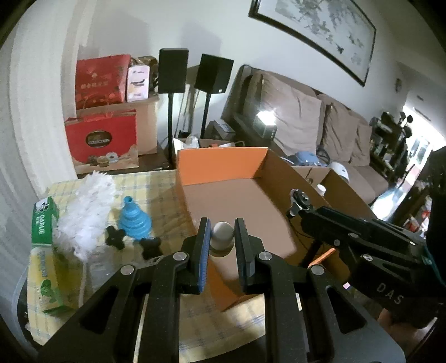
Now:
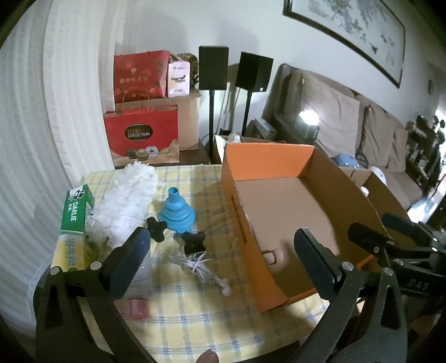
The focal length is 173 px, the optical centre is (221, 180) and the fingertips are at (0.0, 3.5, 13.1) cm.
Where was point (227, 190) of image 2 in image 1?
[180, 196]
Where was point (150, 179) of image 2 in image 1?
[108, 188]
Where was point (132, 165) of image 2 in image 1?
[91, 175]
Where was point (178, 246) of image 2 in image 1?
[137, 252]
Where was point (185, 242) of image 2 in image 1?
[143, 248]
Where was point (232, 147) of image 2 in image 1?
[185, 153]
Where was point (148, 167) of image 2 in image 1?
[106, 177]
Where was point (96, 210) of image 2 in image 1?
[60, 222]
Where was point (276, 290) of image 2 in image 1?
[227, 289]
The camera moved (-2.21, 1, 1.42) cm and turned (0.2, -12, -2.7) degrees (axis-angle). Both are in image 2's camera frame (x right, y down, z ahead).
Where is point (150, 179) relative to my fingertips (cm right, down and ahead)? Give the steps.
In image 1: (108, 188)
Lens distortion: too large to triangulate
Estimated depth ≈ 31.6 cm
Right of the camera ≈ -13.8 cm
Down from the camera ≈ -0.2 cm
Offset = (right, down, depth) - fingertips = (-13.8, -0.2, 31.6) - (0.0, 3.5, 13.1) = (-13.8, -3.7, 18.5) cm
Between the fingers? no
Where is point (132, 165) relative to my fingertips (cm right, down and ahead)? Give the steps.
In image 1: (91, 175)
Lens distortion: too large to triangulate
Estimated depth ≈ 31.0 cm
Right of the camera ≈ -17.6 cm
Down from the camera ≈ -2.9 cm
Offset = (right, down, depth) - fingertips = (-17.6, -2.9, 31.0) - (0.0, 3.5, 13.1) = (-17.6, -6.4, 17.9) cm
Between the fingers? no
